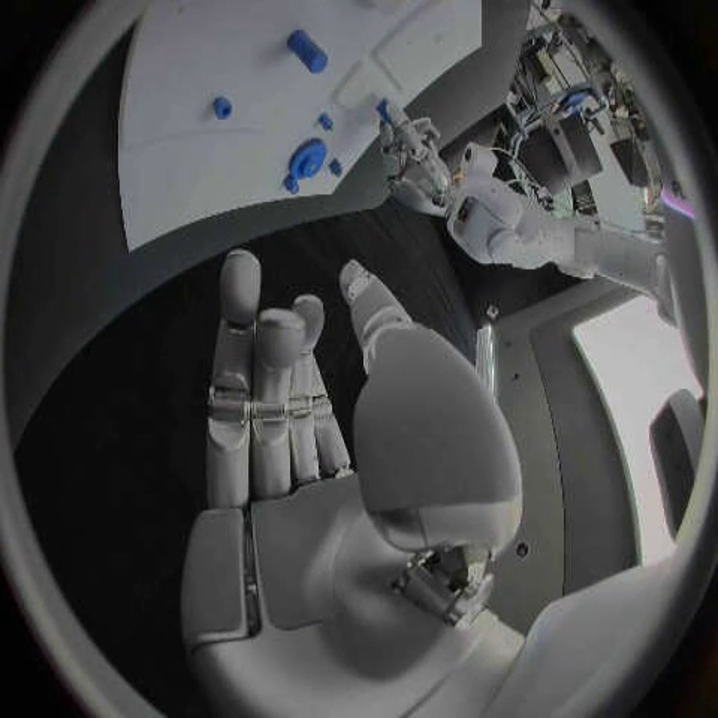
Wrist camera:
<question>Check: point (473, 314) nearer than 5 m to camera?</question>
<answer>yes</answer>
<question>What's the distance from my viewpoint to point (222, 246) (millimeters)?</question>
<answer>approximately 275 mm</answer>
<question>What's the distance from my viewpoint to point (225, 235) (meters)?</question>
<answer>approximately 0.260 m</answer>
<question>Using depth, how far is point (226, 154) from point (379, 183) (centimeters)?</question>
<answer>approximately 50.1 cm</answer>
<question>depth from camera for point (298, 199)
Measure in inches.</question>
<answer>approximately 13.2 in</answer>
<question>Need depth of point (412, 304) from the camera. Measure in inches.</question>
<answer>approximately 53.3 in</answer>
